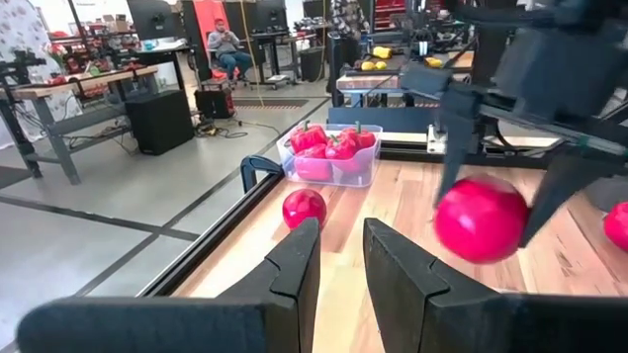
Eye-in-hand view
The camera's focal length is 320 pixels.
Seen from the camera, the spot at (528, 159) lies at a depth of 61.6 cm.
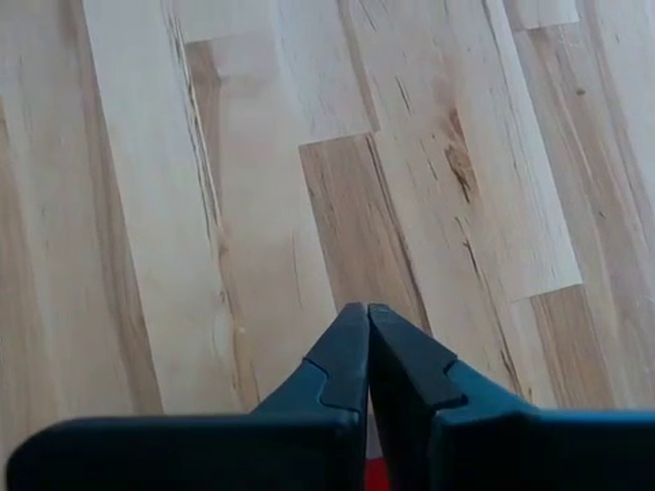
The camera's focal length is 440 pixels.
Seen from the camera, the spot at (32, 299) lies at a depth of 20.1 cm.
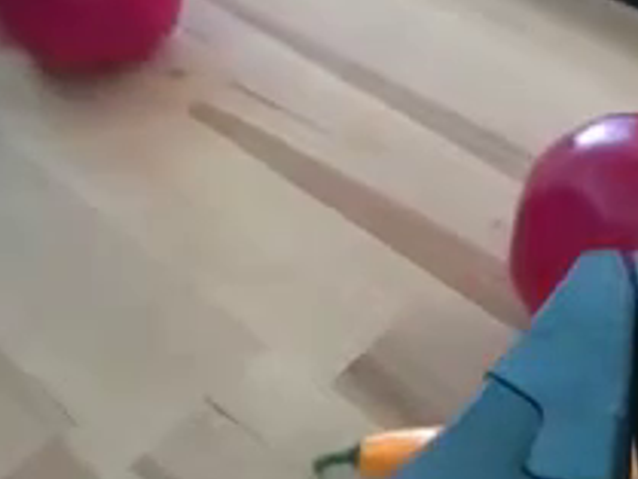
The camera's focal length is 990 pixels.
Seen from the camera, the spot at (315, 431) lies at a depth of 26.5 cm.
